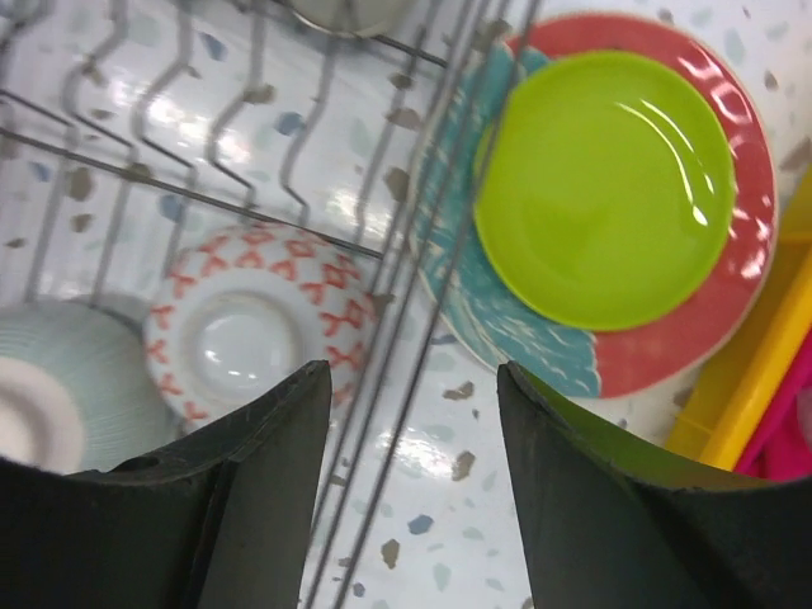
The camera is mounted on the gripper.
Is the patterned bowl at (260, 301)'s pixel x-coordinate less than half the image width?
Yes
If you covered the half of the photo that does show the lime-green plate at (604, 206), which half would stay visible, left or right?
Left
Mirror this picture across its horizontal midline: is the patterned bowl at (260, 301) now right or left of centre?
Left
